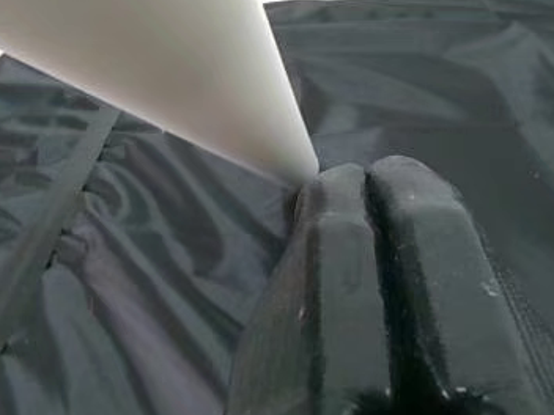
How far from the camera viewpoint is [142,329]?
0.731 feet

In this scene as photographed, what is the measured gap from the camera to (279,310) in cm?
6.6

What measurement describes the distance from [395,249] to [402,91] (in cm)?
28.1

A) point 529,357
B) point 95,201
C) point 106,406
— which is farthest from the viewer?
point 95,201

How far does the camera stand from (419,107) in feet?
1.048

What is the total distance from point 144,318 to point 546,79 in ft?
0.773

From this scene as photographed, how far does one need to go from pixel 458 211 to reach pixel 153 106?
40mm

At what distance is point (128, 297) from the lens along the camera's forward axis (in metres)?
0.234

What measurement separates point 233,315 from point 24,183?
132 millimetres

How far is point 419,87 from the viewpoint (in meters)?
0.337

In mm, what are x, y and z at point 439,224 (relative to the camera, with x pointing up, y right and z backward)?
(-2, 18, -70)

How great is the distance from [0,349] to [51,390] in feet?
0.089

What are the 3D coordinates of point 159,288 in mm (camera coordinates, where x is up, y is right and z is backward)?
(-29, -42, -236)

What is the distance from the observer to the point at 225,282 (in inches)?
9.34

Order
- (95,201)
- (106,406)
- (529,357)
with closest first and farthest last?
(529,357), (106,406), (95,201)

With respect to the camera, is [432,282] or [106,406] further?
[106,406]

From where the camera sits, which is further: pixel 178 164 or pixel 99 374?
pixel 178 164

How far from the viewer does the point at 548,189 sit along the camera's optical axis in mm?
254

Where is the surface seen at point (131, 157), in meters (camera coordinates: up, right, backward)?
(0.024, -0.068, -0.308)

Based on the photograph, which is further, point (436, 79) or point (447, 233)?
point (436, 79)

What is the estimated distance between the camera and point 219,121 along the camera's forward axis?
0.086 meters

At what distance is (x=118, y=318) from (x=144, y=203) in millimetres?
63

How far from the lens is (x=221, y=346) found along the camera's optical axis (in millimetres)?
214
